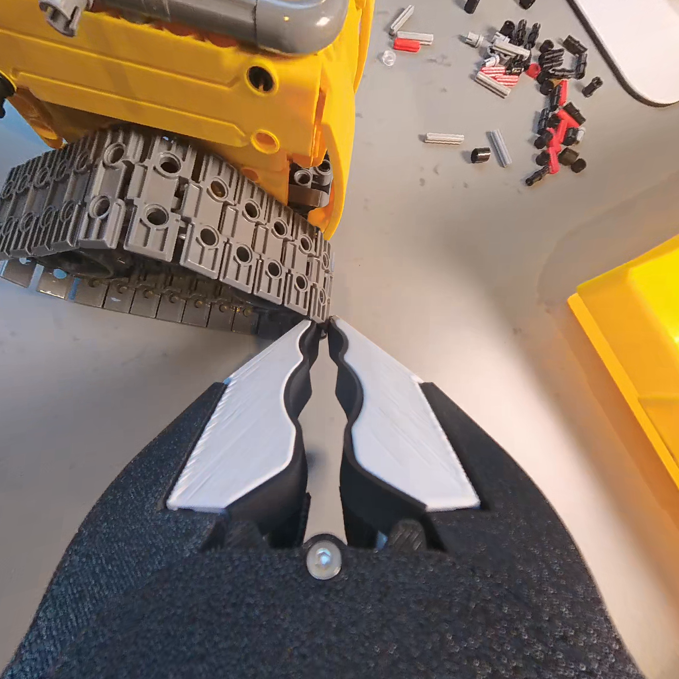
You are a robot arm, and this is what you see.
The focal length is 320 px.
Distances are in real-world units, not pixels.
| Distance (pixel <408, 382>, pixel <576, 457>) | 14.8 centimeters |
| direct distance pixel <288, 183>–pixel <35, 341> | 13.9 centimeters |
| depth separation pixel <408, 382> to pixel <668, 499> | 8.9 centimeters |
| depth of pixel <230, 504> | 6.1 centimeters |
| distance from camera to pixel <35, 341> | 14.4 centimeters |
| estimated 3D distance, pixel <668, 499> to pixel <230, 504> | 24.8 centimeters |
